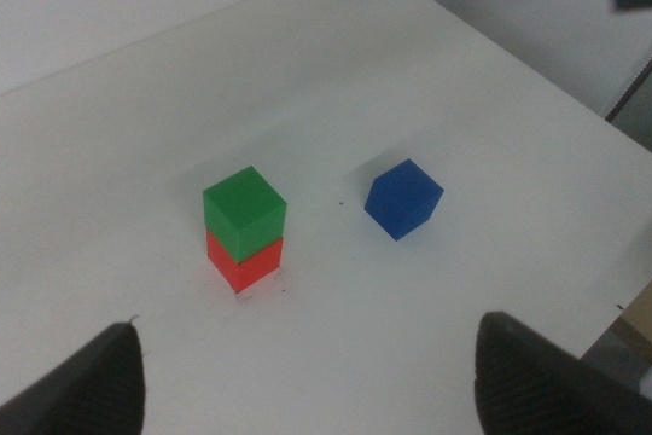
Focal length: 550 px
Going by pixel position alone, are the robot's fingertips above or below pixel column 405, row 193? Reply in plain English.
In the photo, the robot's fingertips are below pixel column 405, row 193.
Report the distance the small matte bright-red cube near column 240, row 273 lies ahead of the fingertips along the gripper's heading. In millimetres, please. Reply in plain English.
Measured along the approach axis, the fingertips are short of the small matte bright-red cube near column 240, row 273 by 336 mm.
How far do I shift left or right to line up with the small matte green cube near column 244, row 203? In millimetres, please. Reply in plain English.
The off-center distance of the small matte green cube near column 244, row 203 from the gripper centerline is 41 mm to the left.
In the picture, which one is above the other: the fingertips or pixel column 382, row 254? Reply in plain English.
Pixel column 382, row 254 appears above the fingertips in the picture.
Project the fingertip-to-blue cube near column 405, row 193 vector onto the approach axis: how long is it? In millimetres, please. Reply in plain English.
In the pointing direction, the distance still to close between the jaws and the blue cube near column 405, row 193 is 408 mm.
